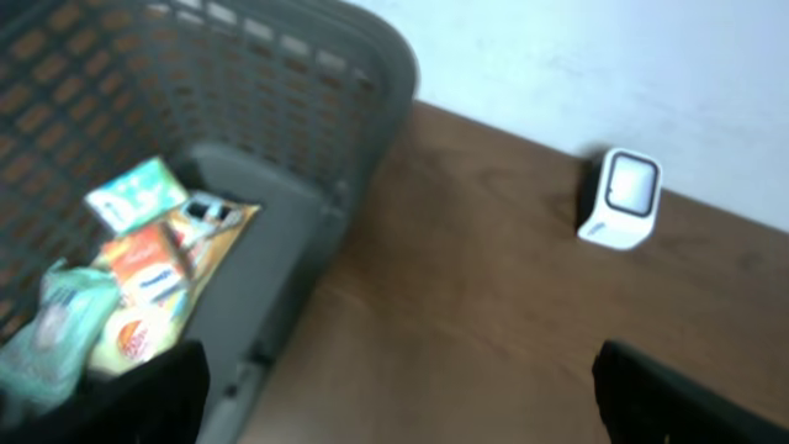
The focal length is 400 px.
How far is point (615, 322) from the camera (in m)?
0.55
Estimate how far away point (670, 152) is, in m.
0.60
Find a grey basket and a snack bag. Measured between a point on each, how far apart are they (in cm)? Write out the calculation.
Grey basket: pixel (253, 88), depth ≈ 40.8 cm
Snack bag: pixel (143, 193), depth ≈ 40.5 cm
Difference in the image plane ≈ 15.5 cm
Depth difference = 40.8 − 40.5 = 0.3 cm
Straight-line distance = √(difference in the image plane² + depth difference²) = √(15.5² + 0.3²) = 15.5 cm
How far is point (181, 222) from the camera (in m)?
0.43
